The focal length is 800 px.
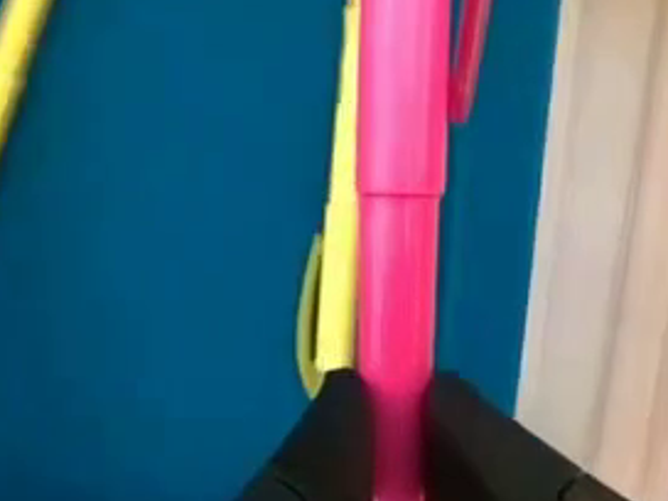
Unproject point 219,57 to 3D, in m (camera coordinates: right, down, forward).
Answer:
(-0.033, -0.056, 0.234)

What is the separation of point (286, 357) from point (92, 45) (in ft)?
0.360

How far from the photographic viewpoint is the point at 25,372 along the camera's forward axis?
250mm

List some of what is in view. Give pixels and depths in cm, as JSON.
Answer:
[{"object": "pink marker", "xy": [399, 124], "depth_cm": 9.5}]

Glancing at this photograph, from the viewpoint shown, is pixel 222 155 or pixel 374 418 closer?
pixel 374 418

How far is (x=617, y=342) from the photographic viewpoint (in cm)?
24.3

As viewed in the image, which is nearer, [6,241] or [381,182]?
[381,182]

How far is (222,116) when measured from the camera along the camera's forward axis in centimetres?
23.6

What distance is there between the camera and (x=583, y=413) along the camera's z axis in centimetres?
24.7

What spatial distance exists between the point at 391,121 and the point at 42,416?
0.651 feet

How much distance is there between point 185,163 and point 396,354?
0.155 m

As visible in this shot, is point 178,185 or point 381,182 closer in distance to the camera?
point 381,182

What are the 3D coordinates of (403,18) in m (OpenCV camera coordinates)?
(0.008, -0.027, 0.094)

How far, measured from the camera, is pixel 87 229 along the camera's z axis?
24.3 cm

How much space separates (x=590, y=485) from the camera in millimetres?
72

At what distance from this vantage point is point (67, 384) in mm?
251

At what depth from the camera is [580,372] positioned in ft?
0.804

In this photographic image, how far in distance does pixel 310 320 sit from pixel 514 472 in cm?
16.3
